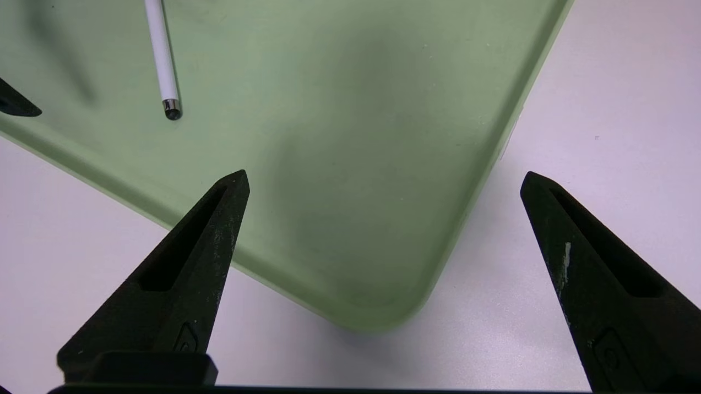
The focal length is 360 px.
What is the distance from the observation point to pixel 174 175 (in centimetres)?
20.9

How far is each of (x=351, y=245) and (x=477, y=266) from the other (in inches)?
2.56

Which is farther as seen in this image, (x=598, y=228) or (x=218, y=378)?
(x=218, y=378)

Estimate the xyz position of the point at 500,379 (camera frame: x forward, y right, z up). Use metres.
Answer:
(0.174, 0.074, -0.090)

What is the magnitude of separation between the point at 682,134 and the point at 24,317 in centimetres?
38.0

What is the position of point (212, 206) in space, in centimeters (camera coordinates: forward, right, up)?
(9.9, -3.8, -0.3)

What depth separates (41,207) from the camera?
224 millimetres

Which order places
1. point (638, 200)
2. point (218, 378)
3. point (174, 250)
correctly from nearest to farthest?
point (174, 250), point (638, 200), point (218, 378)

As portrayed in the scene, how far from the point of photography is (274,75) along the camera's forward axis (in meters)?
0.203

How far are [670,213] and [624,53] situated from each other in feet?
0.267

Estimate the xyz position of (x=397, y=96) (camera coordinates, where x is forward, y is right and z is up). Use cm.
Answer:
(19.1, 2.5, 5.4)

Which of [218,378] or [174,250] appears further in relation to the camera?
[218,378]

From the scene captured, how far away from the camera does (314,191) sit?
194 mm

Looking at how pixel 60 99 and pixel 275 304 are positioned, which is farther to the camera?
pixel 60 99

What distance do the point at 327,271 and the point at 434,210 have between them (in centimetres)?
6.4

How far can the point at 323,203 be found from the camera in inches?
7.60

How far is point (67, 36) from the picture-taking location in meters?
0.228

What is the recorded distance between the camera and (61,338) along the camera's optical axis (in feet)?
0.707

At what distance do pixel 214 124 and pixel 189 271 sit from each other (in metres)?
0.149

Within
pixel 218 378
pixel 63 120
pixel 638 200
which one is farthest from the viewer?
pixel 63 120

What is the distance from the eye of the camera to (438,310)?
18.1 centimetres

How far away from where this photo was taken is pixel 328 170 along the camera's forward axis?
0.194m
